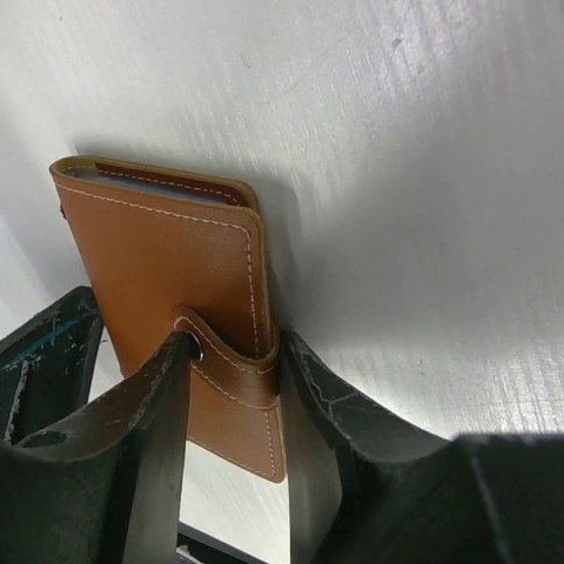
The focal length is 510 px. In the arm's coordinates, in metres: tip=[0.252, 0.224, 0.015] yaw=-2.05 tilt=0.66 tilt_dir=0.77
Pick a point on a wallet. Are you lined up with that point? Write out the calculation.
Wallet: at (163, 223)
Going straight down, the gripper lands at: (234, 341)
Gap right in the picture: about -0.023 m
Gap up in the picture: about 0.033 m
Picture right, in the arm's axes = (cos(yaw), sin(yaw)) = (cos(-2.05), sin(-2.05)) = (-0.461, -0.887)
Picture up, in the arm's axes = (-sin(yaw), cos(yaw)) = (0.887, -0.461)
Move = gap right * picture right + gap up * picture up = -0.023 * (-0.461, -0.887) + 0.033 * (0.887, -0.461) = (0.040, 0.005) m
Target = tip + move = (0.252, 0.224) + (0.040, 0.005) = (0.292, 0.229) m
Length of the move = sqrt(0.040^2 + 0.005^2) = 0.040 m
Lined up (within 0.02 m)? 0.040 >= 0.02, so no
